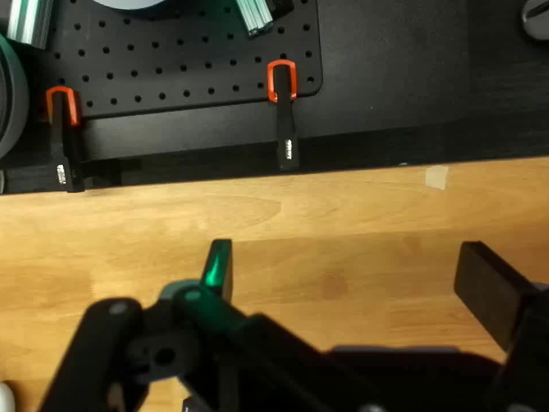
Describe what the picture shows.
A dark gripper is held over a wooden surface, next to a black surface where a perforated plate sits near two black clamps with orange parts.
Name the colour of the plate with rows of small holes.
The plate with the small holes is black.
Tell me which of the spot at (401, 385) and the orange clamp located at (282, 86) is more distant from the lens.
the orange clamp located at (282, 86)
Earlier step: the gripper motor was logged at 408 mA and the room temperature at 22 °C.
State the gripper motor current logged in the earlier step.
The gripper motor current was logged at 408 mA.
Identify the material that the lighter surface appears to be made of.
The lighter surface appears to be made of wood.
